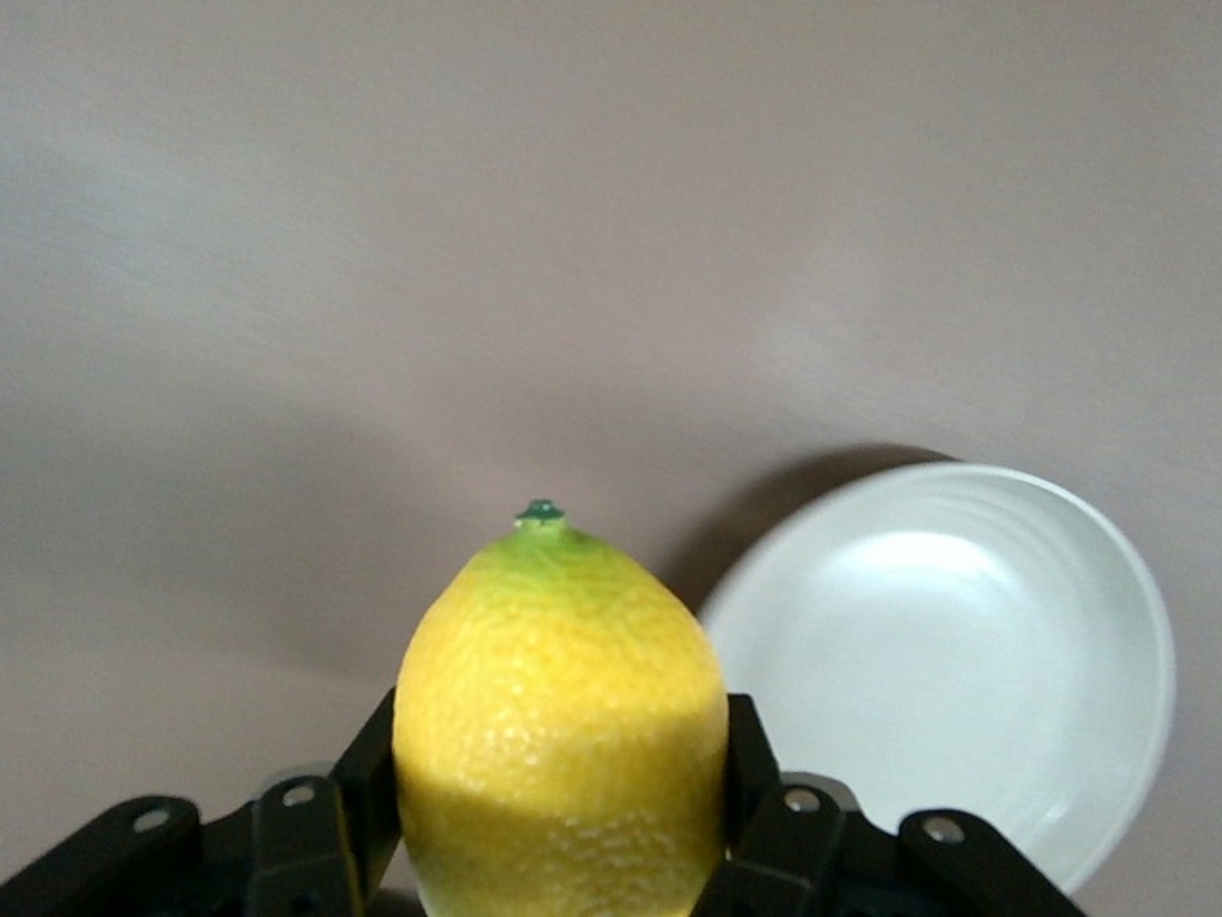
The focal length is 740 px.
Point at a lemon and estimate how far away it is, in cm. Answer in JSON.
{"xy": [562, 688], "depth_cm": 11.6}
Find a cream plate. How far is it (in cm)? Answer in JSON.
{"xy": [944, 635], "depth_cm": 27.5}
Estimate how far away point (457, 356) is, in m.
0.241
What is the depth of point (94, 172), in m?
0.215
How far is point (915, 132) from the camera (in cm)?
25.4
